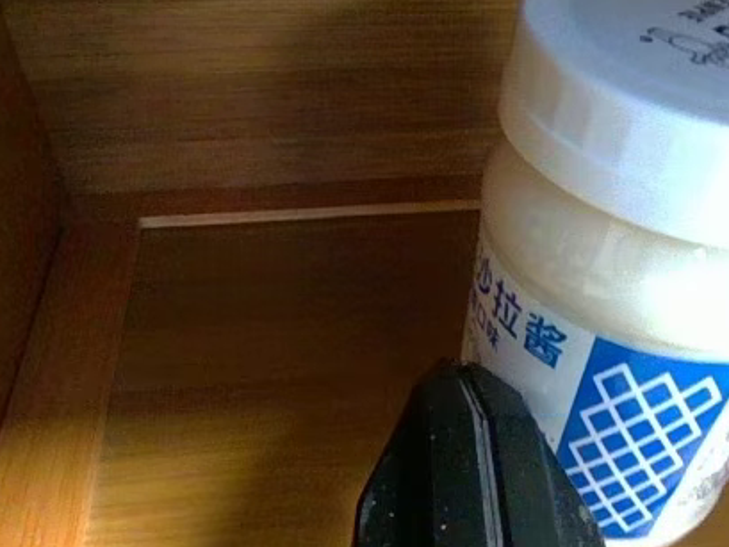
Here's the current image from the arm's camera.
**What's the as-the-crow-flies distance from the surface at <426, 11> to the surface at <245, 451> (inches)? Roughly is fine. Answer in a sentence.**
The vector from the surface at <426, 11> to the surface at <245, 451> has a length of 5 inches.

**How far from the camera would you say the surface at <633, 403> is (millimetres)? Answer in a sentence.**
The estimated depth of the surface at <633, 403> from the camera is 101 millimetres.

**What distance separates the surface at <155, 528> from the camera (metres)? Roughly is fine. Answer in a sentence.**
Along the camera's viewing axis, the surface at <155, 528> is 0.14 metres out.

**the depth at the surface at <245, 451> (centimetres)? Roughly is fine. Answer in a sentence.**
From the viewpoint of this photo, the surface at <245, 451> is 16 centimetres away.

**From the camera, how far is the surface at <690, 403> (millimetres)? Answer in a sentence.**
Along the camera's viewing axis, the surface at <690, 403> is 99 millimetres out.

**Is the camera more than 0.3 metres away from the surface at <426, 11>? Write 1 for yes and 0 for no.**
0

